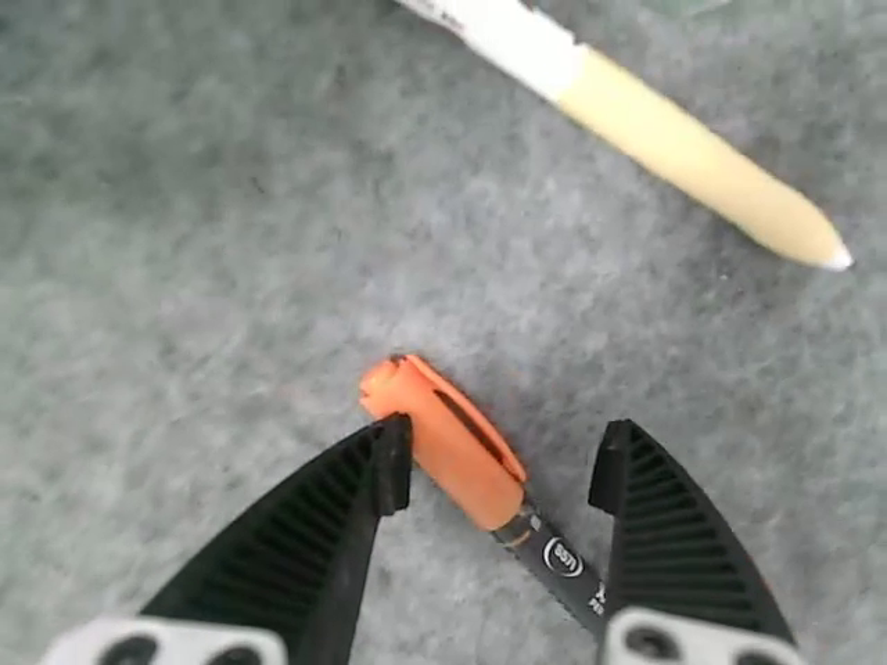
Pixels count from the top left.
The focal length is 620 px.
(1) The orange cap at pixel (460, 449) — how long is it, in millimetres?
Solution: I'd say 41 mm.
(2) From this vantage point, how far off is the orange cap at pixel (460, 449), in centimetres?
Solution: The camera is 12.3 cm from the orange cap at pixel (460, 449).
